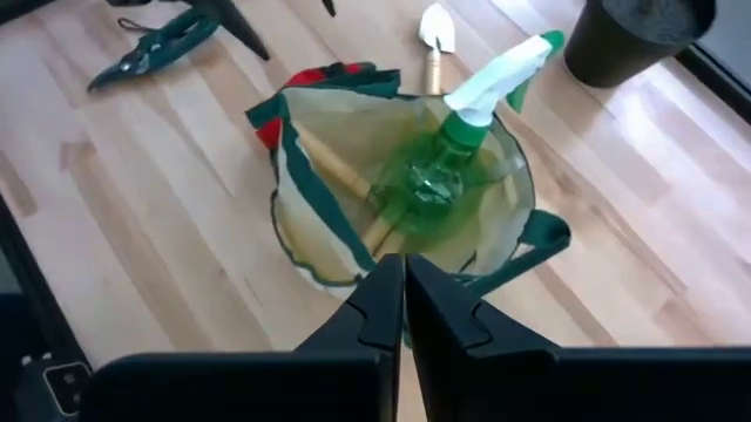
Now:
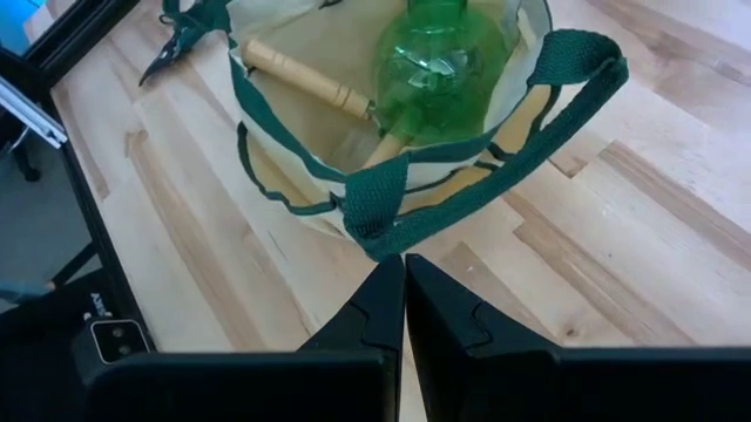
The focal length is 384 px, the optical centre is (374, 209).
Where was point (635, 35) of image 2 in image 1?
[548, 171]
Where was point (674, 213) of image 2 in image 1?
[560, 302]
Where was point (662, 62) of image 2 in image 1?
[563, 194]
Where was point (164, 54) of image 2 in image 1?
[127, 66]
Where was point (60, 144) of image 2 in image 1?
out of view
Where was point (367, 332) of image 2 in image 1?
on the gripper
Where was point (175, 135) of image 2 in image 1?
[134, 159]
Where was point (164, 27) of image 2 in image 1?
[122, 32]
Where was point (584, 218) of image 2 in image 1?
[507, 299]
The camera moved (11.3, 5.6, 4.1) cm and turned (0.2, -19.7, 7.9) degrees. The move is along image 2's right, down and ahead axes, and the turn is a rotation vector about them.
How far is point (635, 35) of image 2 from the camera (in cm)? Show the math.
In image 1: (548, 171)
Lens distortion: small
Corrected for the turn = (548, 171) rotated by (-0.2, 19.7, -7.9) degrees = (735, 122)
Parallax in x = 735 - 635 = 100 px
Pixels from centre = 735 - 374 = 361 px
Depth = (focal length * move right - pixels from centre * move ahead) / parallax = (384 * 11.3 - 361 * 4.1) / 100 = (4339.2 - 1480.1) / 100 = 2859.1 / 100 = 28.6 cm
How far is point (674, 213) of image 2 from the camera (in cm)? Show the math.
In image 1: (560, 302)
Lens distortion: small
Corrected for the turn = (560, 302) rotated by (-0.2, 19.7, -7.9) degrees = (782, 286)
Parallax in x = 782 - 674 = 108 px
Pixels from centre = 782 - 374 = 408 px
Depth = (focal length * move right - pixels from centre * move ahead) / parallax = (384 * 11.3 - 408 * 4.1) / 108 = (4339.2 - 1672.8) / 108 = 2666.4 / 108 = 24.7 cm
